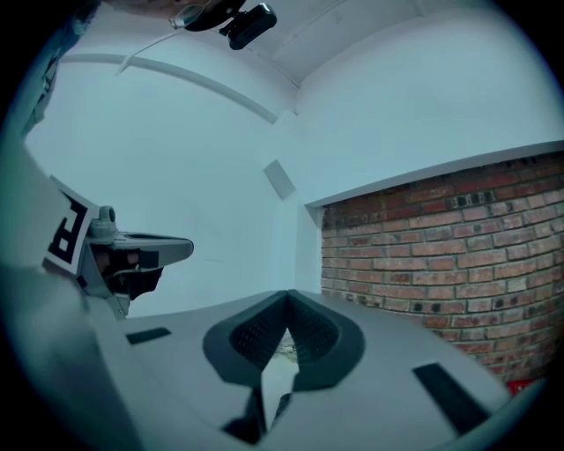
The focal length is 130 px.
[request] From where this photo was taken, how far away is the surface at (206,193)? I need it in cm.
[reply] 56.5 centimeters
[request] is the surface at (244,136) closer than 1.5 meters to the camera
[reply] yes
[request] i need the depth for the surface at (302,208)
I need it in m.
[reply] 0.768 meters
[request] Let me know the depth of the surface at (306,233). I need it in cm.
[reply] 75.0 centimeters
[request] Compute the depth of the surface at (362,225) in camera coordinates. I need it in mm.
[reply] 627 millimeters
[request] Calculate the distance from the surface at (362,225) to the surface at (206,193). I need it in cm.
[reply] 78.7 centimeters
